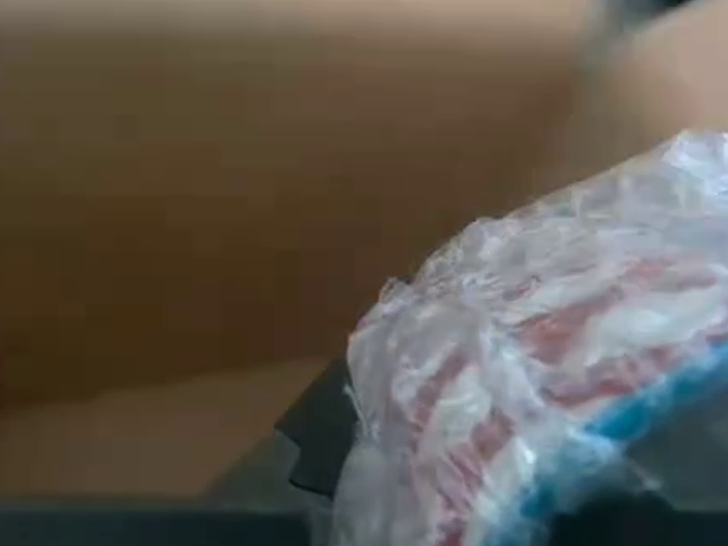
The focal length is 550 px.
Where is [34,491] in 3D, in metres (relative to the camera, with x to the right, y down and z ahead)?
(-0.185, 0.122, 0.289)

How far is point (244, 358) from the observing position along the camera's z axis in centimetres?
34.4

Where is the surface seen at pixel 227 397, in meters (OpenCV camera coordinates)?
(-0.088, 0.080, 0.346)

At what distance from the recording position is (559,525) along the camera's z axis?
52 millimetres

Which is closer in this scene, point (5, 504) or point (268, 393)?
point (5, 504)

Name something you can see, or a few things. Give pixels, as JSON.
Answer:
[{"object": "box walls", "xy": [126, 182]}]

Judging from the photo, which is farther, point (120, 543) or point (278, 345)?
point (278, 345)

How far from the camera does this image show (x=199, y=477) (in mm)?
319

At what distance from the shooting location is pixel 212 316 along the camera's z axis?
29.5 cm

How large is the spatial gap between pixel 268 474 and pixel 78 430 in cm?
30.5

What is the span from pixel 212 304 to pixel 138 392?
9.6 centimetres

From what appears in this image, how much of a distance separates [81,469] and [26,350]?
80 millimetres

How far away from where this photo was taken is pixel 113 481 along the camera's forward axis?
30.3cm

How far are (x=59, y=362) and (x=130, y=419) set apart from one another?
0.059 metres

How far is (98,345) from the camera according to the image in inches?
11.20

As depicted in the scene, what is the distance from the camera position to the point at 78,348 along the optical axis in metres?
0.282

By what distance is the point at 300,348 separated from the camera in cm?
35.2
